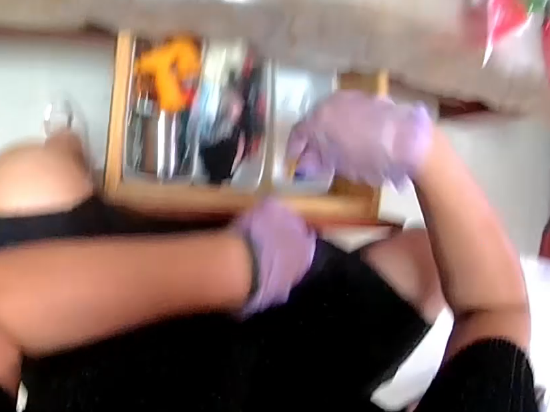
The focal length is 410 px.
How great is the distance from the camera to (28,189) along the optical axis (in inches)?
11.32

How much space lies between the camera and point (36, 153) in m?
0.310

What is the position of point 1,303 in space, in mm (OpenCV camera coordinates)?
(-182, 73, 232)

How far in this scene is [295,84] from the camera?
64.6cm

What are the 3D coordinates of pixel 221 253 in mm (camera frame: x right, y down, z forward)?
(-39, 35, 306)

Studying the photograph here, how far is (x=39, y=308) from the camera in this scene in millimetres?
246

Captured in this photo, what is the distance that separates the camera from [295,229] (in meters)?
0.379

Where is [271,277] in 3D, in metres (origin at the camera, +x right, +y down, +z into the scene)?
(-0.001, 0.056, 0.321)

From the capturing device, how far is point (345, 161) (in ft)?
1.157

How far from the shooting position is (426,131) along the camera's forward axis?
0.315 meters

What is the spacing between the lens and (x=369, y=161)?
0.338 meters

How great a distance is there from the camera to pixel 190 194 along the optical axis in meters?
0.514
